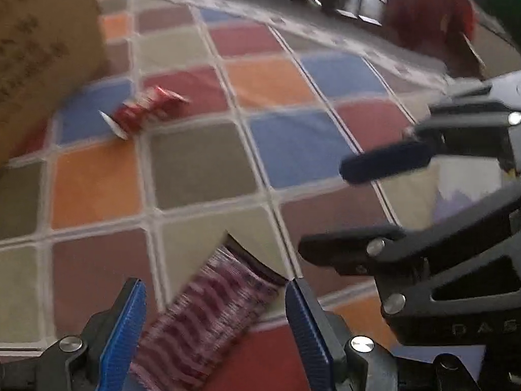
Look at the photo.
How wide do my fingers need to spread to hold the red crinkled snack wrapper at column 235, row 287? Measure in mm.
roughly 38 millimetres

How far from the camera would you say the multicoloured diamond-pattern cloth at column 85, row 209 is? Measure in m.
roughly 0.197 metres

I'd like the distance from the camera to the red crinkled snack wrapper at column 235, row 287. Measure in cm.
roughly 16.3 centimetres

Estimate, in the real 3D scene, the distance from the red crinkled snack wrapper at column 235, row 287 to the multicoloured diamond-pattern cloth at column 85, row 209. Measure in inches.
roughly 4.4 inches

